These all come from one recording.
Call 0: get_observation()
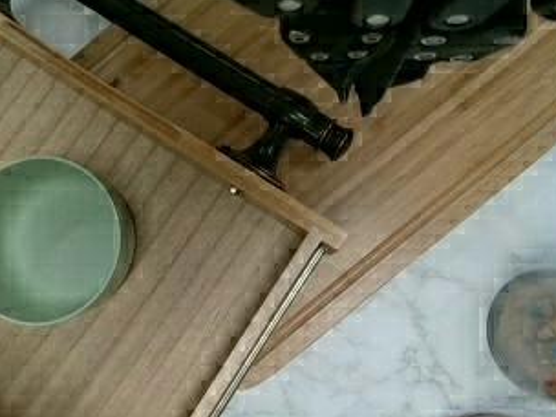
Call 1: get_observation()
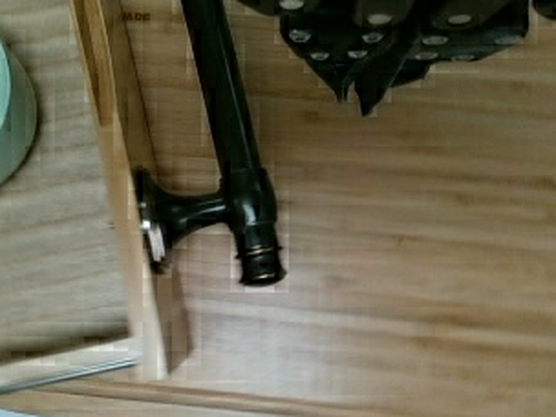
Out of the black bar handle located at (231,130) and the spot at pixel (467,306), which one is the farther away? spot at pixel (467,306)
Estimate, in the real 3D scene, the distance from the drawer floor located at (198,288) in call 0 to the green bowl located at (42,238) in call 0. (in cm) 12.4
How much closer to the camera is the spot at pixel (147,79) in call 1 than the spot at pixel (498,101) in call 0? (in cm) 7.8
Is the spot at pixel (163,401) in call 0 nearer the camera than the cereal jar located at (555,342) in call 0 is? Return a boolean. false
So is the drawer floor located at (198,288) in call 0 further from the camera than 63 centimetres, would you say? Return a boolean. false
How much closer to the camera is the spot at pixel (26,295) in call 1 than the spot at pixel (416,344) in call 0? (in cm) 10.3
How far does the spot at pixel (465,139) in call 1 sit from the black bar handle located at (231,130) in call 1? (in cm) 15.8
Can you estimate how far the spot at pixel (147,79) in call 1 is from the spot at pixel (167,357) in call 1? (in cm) 18.8
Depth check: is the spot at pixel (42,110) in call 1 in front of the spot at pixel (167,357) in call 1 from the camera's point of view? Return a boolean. false
